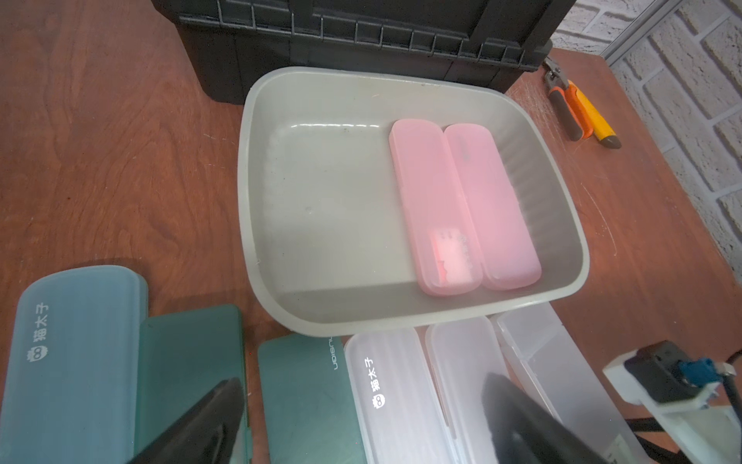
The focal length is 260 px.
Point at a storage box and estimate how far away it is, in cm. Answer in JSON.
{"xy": [325, 245], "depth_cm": 27.2}
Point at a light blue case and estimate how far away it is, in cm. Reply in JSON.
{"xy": [70, 382], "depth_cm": 18.1}
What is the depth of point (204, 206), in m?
0.26
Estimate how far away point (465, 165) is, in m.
0.33
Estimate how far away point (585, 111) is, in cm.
46.8
